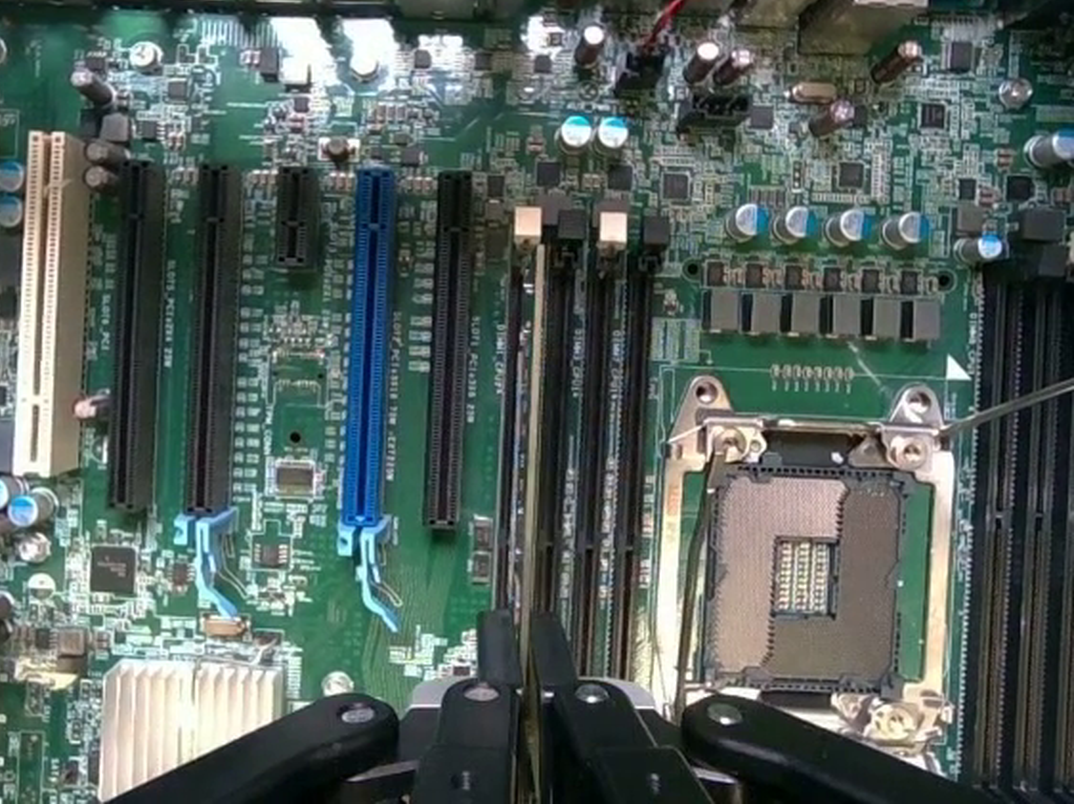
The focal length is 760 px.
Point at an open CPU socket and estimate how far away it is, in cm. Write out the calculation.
Location: (807, 573)
Edge pixels: (660, 559), (948, 572)
Size in the image = sqrt((948 - 660)**2 + (572 - 559)**2) = 288 px
Actual size ~ 7.6 cm
Depth = focal length * actual size / size in the image = 760 * 7.6 / 288 = 20.1 cm
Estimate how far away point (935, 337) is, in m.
0.190
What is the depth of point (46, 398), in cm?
18.5
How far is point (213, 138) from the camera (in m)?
0.200
